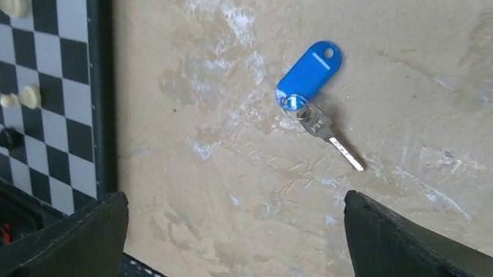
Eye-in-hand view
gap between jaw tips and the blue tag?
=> About 136mm
